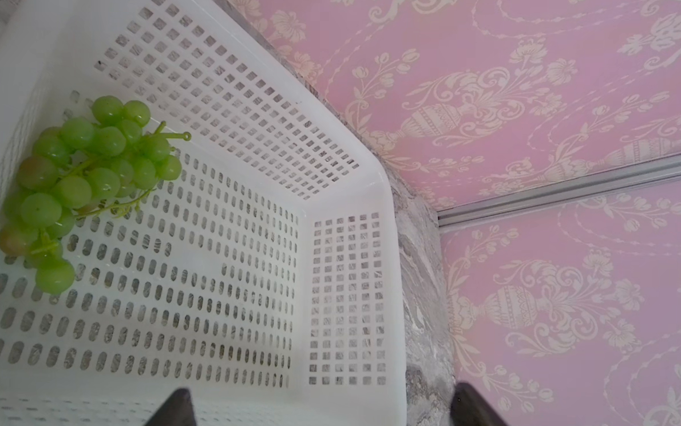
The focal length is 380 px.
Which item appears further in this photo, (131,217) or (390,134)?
(390,134)

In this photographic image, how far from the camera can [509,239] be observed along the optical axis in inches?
34.05

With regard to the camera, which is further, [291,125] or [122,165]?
[291,125]

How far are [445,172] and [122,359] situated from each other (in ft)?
2.19

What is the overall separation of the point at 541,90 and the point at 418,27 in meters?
0.23

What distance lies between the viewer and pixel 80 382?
9.50 inches

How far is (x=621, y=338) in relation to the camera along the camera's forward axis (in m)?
0.70

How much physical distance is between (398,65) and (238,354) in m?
0.42

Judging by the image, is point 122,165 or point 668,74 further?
point 668,74

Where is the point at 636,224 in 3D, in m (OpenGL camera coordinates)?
(0.548, -0.018, -0.745)

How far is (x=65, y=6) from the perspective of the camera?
0.17m

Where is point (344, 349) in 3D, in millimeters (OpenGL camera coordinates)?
(3, -126, -395)

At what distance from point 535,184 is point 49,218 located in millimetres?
842

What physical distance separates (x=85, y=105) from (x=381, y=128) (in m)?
0.48

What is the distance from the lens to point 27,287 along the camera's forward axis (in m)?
0.23

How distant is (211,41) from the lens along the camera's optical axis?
27.8 cm

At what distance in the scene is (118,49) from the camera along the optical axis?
263 mm

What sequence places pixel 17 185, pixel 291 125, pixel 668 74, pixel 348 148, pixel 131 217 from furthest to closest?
pixel 668 74
pixel 348 148
pixel 291 125
pixel 131 217
pixel 17 185

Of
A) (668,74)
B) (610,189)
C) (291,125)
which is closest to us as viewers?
(291,125)

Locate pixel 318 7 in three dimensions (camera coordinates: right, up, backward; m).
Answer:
(-0.029, 0.244, -0.470)

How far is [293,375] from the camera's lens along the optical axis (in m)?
0.40

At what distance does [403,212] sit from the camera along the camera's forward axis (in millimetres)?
735

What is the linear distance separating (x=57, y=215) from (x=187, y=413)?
176 millimetres
